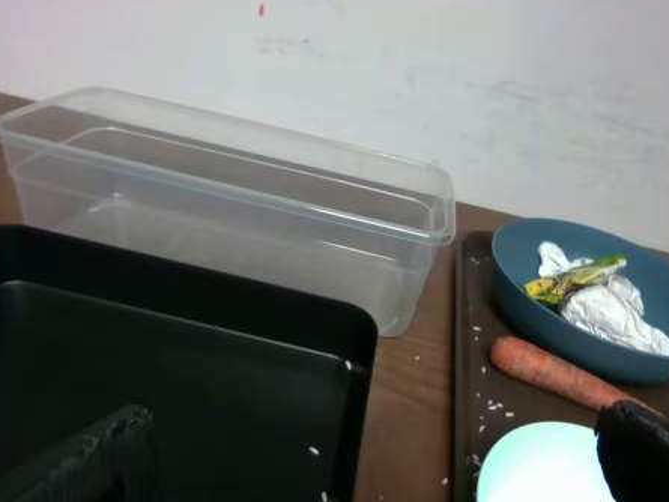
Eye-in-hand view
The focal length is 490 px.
Which way do you shift the gripper sideways to narrow the gap between it and the brown tray seen at [483, 385]?
Right
In camera terms, the target is the brown tray seen at [483, 385]: what left/right, up/down and forward/back move should the carrot seen at [519, 358] make to get there? Use inches. Roughly is fine.
1 inch left; 1 inch down; 0 inches back
